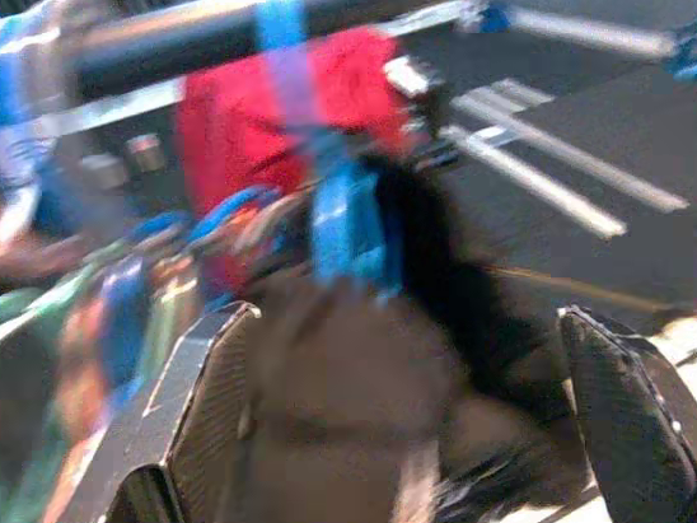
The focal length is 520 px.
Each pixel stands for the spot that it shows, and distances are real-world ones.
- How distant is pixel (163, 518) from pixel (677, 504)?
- 6.9 centimetres
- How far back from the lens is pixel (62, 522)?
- 6.4 centimetres
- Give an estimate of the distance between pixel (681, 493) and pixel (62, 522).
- 7.9 centimetres
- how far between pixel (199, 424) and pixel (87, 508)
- 1.7 centimetres
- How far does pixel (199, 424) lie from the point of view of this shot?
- 7.6 centimetres
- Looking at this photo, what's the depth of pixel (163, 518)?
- 7.1 centimetres
